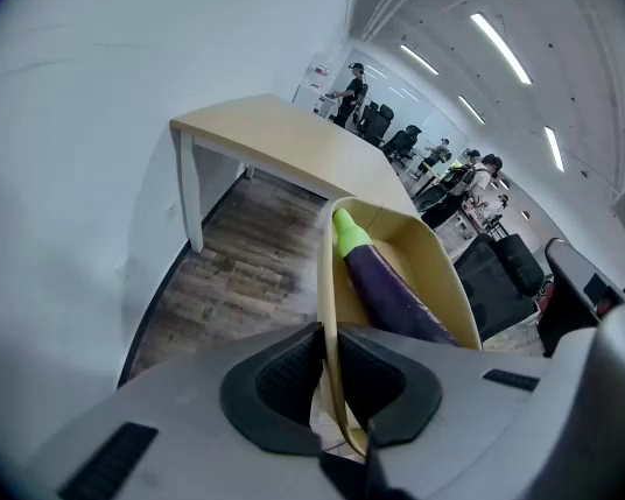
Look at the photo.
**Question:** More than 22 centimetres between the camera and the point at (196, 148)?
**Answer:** yes

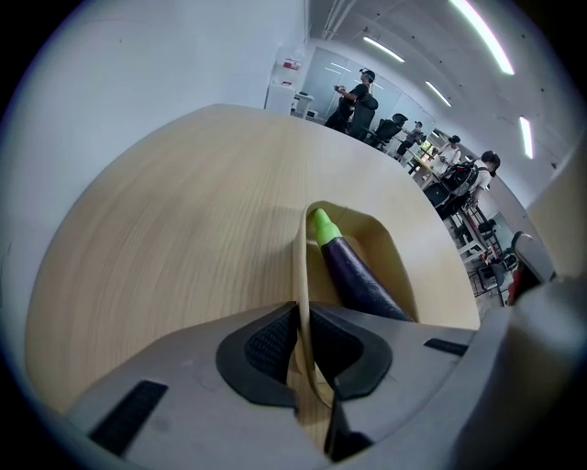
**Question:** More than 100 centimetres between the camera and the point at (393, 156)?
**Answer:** yes

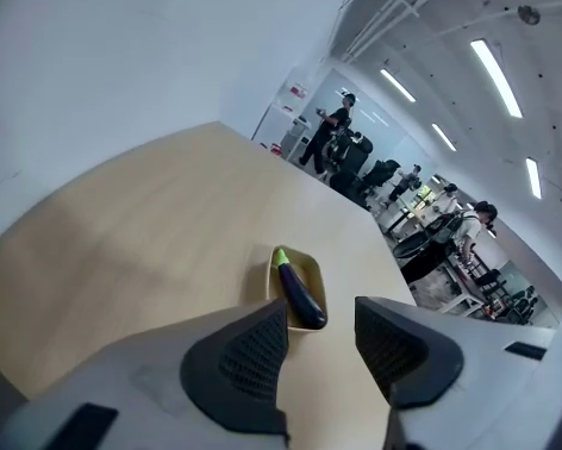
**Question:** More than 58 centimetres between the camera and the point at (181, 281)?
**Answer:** no

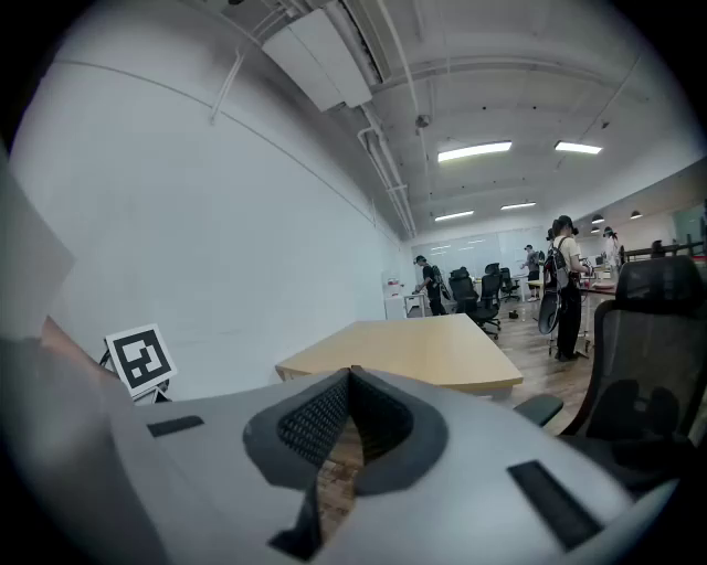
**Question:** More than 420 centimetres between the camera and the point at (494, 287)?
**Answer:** no

